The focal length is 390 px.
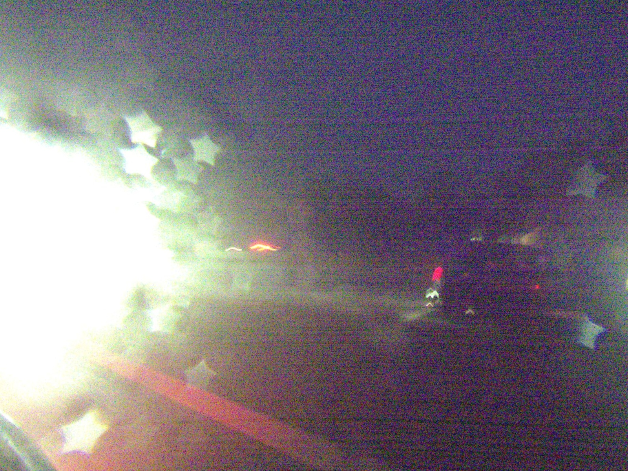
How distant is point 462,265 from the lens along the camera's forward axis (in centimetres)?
658

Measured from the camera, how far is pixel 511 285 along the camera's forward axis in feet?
19.4

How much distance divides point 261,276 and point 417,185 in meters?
48.2

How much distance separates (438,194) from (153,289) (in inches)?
2162

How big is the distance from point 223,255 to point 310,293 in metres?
14.4

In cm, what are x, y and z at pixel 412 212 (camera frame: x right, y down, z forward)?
(1265, -280, 5009)

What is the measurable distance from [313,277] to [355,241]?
42188mm

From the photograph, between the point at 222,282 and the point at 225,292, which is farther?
the point at 222,282

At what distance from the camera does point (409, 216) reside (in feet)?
167

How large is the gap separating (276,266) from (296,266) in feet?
4.50

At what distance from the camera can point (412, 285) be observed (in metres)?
7.04

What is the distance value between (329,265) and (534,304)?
12.7 m

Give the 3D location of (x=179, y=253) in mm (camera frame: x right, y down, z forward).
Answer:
(-9216, 1191, 27026)

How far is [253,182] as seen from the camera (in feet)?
6.64

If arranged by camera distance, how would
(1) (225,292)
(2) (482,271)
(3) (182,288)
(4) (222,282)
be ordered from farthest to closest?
1. (4) (222,282)
2. (3) (182,288)
3. (1) (225,292)
4. (2) (482,271)

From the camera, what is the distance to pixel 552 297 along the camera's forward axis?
596 cm

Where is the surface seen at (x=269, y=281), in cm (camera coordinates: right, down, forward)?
(-157, 158, 1391)

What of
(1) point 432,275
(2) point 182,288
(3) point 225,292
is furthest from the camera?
(2) point 182,288

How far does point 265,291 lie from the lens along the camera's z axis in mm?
11093

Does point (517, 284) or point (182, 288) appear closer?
point (517, 284)

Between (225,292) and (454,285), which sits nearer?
(454,285)

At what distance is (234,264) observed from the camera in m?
22.8

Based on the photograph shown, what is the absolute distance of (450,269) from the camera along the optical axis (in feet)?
21.8
